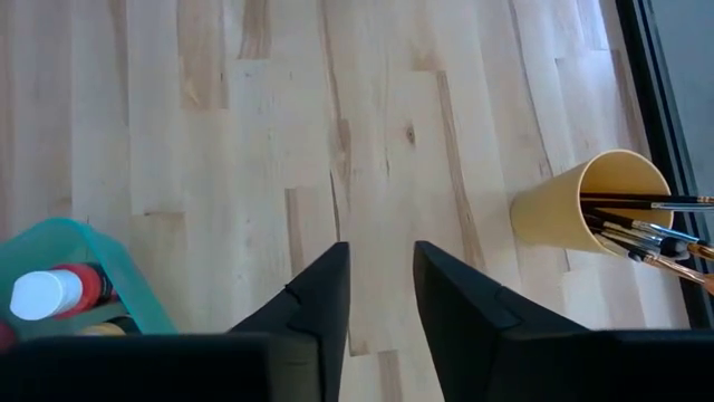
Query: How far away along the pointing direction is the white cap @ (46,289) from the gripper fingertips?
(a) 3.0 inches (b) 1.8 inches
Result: (a)
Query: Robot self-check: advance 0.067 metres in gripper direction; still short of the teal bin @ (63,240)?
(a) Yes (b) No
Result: (a)
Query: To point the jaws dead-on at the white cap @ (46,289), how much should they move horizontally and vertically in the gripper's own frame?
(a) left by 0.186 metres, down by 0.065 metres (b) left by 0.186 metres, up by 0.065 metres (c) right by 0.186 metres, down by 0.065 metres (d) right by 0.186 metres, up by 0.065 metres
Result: (a)
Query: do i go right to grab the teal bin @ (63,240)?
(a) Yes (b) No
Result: (b)
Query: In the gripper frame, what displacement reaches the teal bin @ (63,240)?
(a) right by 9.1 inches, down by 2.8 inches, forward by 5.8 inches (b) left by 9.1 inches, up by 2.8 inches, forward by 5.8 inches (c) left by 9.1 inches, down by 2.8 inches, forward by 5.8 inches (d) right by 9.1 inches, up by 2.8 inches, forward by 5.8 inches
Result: (c)
